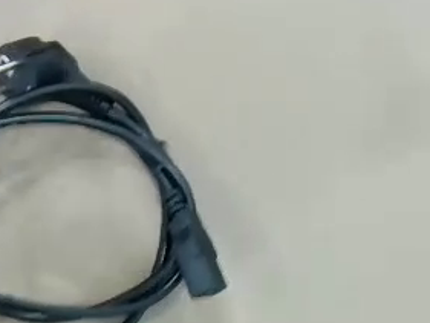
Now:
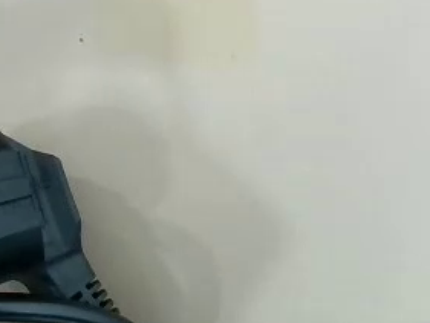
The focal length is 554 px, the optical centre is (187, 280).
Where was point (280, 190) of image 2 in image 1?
[161, 25]
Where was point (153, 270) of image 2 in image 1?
[118, 79]
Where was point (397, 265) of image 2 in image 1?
[237, 35]
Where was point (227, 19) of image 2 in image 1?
out of view
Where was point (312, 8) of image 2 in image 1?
out of view
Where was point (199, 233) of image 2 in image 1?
[132, 56]
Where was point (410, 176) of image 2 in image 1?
out of view
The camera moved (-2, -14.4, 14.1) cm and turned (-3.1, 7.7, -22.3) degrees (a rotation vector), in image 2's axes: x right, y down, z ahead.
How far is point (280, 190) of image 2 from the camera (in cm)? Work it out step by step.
Match in image 1: (161, 25)
Lens distortion: too large to triangulate
Depth by eye: about 15.5 cm
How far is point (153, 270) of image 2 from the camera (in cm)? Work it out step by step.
Match in image 1: (118, 79)
Lens distortion: too large to triangulate
Depth by eye: about 15.4 cm
